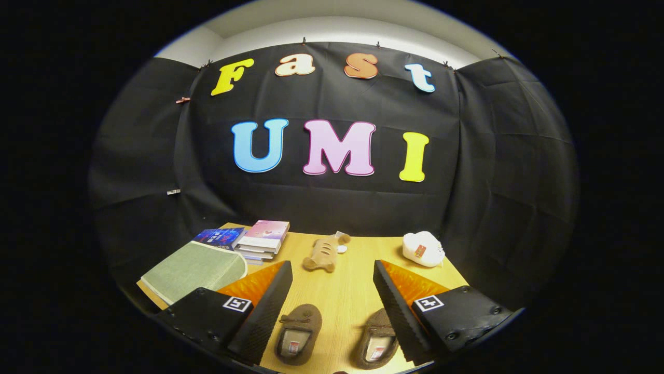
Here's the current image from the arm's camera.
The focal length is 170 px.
sensor-to-dark book at (220,237) distance (centimetres)	59.6
the white plush toy at (423,249) depth beyond the wooden table at (345,296) (centimetres)	7.4
farther item, the spot at pixel (268,199) vs the tan plush toy at (323,253)	spot at pixel (268,199)
the spot at pixel (311,242) compared to the spot at pixel (450,275), nearer	spot at pixel (450,275)
the spot at pixel (280,216) observed depth (centimetres)	89.3
the spot at pixel (291,136) z distance from camera (centimetres)	78.4
Euclidean the wooden table at (345,296)–the white plush toy at (423,249) (centimetres)	30.1
the spot at pixel (293,133) distance from viewpoint (centimetres)	78.1
